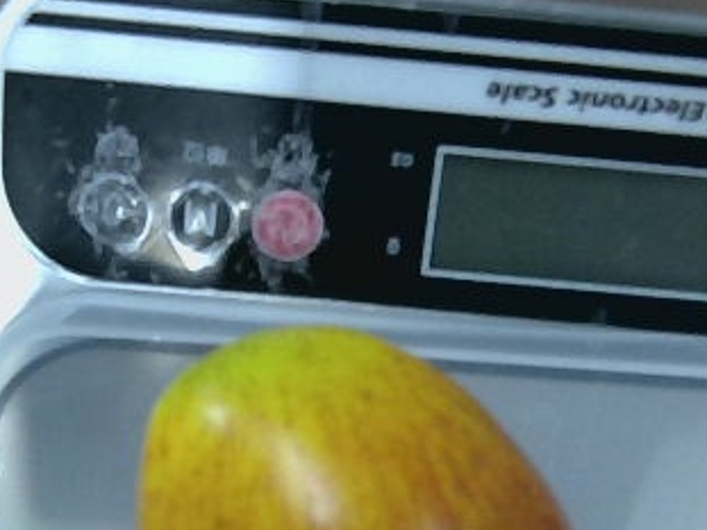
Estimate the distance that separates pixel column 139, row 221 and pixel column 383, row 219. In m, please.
0.040 m
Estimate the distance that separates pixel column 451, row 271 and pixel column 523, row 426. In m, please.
0.028 m
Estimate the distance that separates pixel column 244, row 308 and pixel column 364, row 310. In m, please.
0.020 m
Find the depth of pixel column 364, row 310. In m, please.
0.181 m
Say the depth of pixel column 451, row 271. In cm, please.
18.0 cm
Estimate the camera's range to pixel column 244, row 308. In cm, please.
17.8 cm
